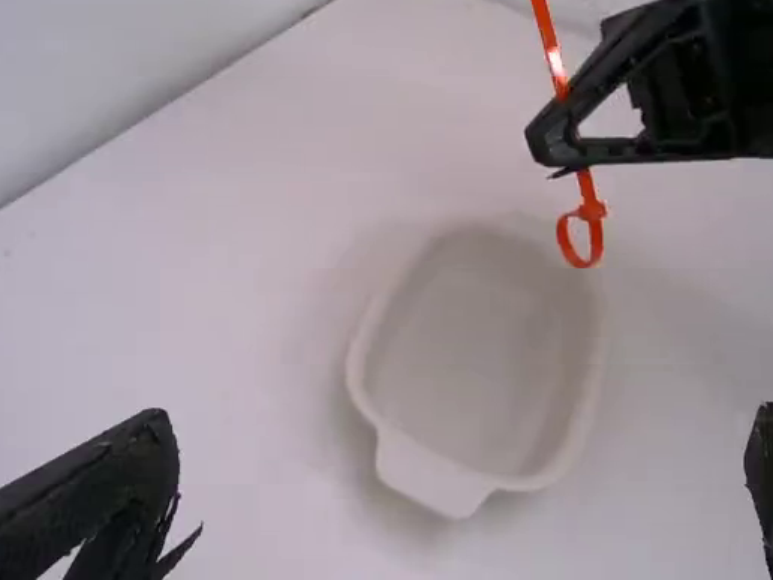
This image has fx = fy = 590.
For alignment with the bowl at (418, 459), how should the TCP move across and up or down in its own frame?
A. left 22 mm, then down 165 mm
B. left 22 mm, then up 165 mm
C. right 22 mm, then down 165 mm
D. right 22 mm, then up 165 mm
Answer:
A
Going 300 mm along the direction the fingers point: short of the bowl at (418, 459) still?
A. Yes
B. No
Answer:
B
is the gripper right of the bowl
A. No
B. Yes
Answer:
B
